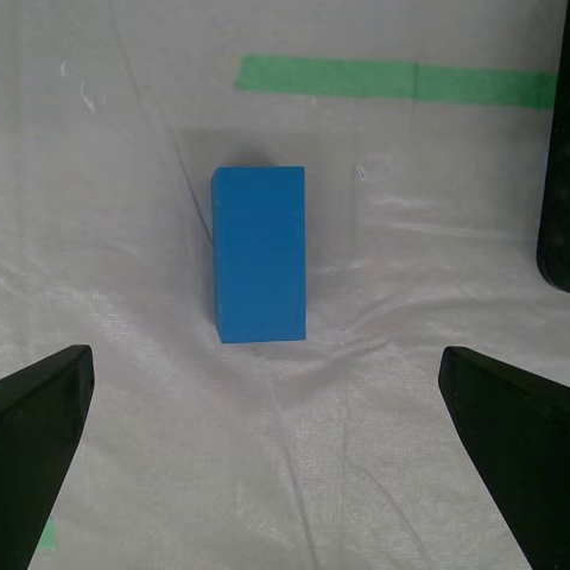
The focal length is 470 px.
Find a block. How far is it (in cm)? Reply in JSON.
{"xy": [258, 202], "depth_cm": 20.8}
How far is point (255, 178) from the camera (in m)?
0.207
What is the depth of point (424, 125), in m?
0.246
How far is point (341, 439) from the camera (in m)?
0.265
